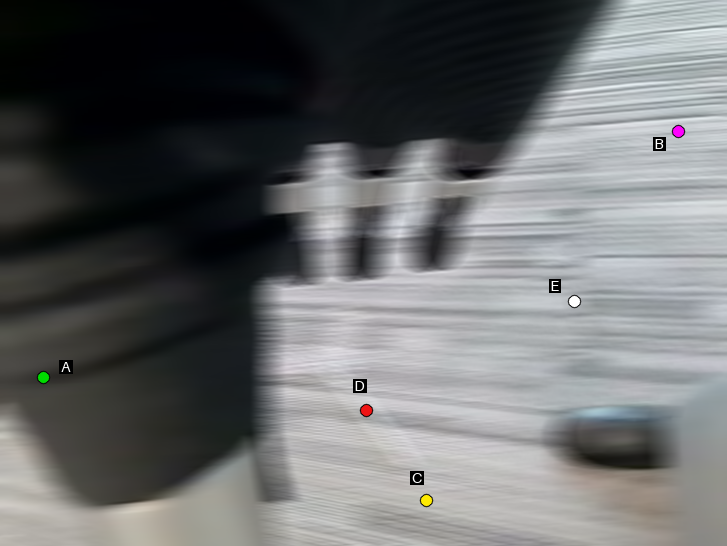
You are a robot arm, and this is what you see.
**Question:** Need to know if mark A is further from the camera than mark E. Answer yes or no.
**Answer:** no

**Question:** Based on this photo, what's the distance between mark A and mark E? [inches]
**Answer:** Estimated: 22.9 inches.

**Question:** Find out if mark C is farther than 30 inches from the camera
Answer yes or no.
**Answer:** no

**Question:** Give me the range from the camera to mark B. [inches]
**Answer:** Depth: 22.9 inches.

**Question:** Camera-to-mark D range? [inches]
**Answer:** Roughly 22.8 inches from the viewpoint.

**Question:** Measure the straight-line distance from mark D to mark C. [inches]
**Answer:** It comes to 5.1 inches.

